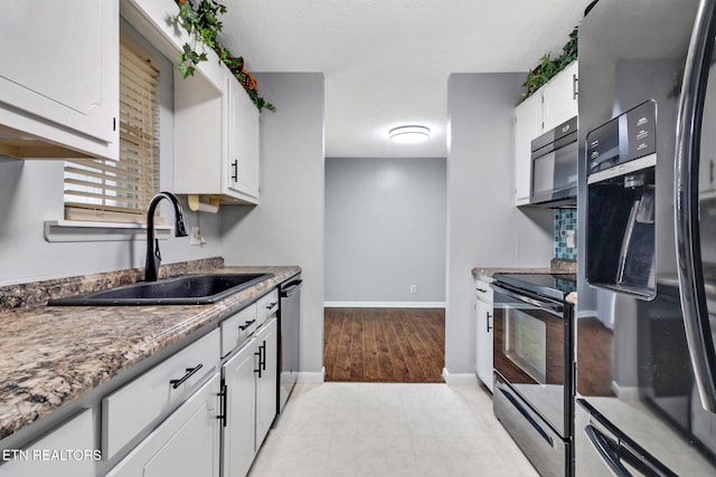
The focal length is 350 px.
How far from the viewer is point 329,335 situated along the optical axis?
4047 mm

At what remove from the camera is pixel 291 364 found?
2387 mm

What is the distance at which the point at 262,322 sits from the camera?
1764mm

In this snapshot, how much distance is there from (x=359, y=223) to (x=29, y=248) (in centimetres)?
463

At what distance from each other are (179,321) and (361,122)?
3.40 metres

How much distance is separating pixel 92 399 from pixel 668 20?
135cm

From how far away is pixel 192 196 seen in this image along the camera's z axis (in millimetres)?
2168

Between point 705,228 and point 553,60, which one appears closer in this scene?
point 705,228

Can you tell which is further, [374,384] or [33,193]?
[374,384]

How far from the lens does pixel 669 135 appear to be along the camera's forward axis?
72 centimetres

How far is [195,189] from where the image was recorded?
2.11 meters

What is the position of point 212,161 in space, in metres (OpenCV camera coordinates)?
(-0.87, -0.46, 2.09)

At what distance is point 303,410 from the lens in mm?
2275

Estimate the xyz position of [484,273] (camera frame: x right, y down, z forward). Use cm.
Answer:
(90, 24, 249)

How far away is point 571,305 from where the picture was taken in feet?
4.85

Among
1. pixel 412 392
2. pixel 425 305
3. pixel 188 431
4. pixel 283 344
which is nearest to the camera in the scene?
pixel 188 431

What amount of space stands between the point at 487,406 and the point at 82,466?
232 cm

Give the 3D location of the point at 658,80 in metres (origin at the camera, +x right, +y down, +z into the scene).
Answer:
(0.64, -0.33, 0.75)

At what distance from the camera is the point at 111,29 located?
1.07m

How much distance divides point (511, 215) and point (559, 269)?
0.53 meters

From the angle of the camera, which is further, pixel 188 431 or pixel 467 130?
pixel 467 130

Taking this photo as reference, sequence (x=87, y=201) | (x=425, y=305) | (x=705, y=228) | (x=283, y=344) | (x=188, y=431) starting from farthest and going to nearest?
(x=425, y=305) → (x=283, y=344) → (x=87, y=201) → (x=188, y=431) → (x=705, y=228)

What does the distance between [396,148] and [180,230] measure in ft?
12.8
